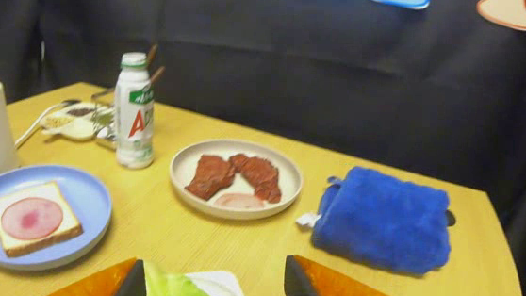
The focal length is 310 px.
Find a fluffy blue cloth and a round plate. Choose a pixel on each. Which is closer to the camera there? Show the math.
Fluffy blue cloth: pixel (381, 224), depth ≈ 33.0 cm
Round plate: pixel (225, 147), depth ≈ 58.2 cm
Depths: 33.0 < 58.2
Closer: fluffy blue cloth
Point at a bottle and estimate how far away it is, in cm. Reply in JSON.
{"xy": [133, 88], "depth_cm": 44.7}
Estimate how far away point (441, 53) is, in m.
0.546
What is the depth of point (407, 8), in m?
0.542
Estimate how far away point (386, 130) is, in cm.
66.3
